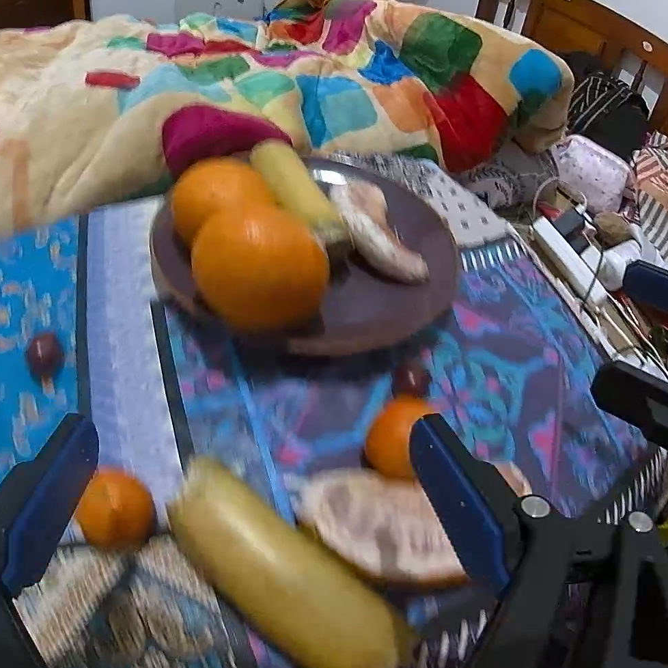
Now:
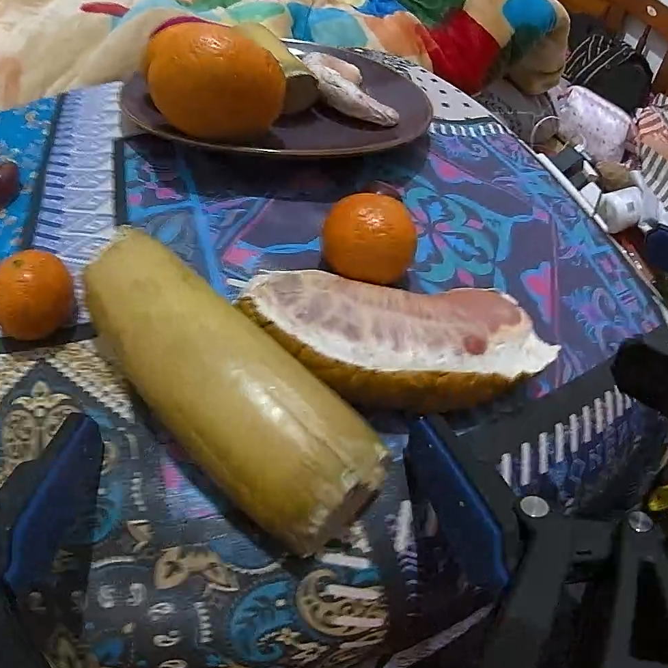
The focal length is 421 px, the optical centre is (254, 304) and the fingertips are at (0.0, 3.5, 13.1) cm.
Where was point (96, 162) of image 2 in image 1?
[138, 331]
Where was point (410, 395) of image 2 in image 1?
[435, 586]
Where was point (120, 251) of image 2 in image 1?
[205, 499]
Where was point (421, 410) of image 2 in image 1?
[444, 590]
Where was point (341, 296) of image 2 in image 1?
[383, 505]
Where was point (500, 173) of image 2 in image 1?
[516, 313]
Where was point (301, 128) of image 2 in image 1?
[336, 286]
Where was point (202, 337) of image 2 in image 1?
[287, 579]
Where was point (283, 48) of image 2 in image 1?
[309, 177]
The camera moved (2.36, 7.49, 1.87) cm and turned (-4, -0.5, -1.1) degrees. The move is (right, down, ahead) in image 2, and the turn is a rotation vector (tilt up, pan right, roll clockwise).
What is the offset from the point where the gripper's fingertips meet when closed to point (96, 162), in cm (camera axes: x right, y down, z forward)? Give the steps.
In image 1: (138, 331)
Lens distortion: too large to triangulate
Depth: about 20.8 cm
Right of the camera: about -8.6 cm
Down from the camera: about -7.7 cm
Offset = (right, down, depth) - fingertips = (-8.6, -7.7, 20.8) - (0.0, 3.5, 13.1) = (-8.6, -11.2, 7.7) cm
Between the fingers? no
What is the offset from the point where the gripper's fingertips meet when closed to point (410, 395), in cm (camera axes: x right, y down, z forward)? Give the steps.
In image 1: (435, 586)
Lens distortion: too large to triangulate
Depth: about 11.3 cm
Right of the camera: about 4.5 cm
Down from the camera: about 2.6 cm
Offset = (right, down, depth) - fingertips = (4.5, 2.6, 11.3) - (0.0, 3.5, 13.1) = (4.5, -0.9, -1.8) cm
Between the fingers? maybe
